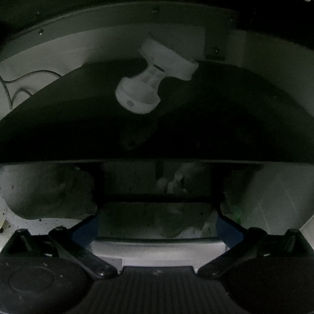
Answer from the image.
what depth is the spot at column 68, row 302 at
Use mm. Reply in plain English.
Measured from the camera, the spot at column 68, row 302 is 35 mm away.
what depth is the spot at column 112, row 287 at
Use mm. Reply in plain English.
Measured from the camera, the spot at column 112, row 287 is 45 mm away.
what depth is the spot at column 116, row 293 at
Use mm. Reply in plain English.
Measured from the camera, the spot at column 116, row 293 is 42 mm away.
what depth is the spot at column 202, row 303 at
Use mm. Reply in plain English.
Measured from the camera, the spot at column 202, row 303 is 38 mm away.
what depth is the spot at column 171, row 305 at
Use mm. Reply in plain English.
Measured from the camera, the spot at column 171, row 305 is 38 mm away.
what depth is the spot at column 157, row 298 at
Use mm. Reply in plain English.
Measured from the camera, the spot at column 157, row 298 is 41 mm away.
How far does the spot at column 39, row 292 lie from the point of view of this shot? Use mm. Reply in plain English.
The depth of the spot at column 39, row 292 is 34 mm.
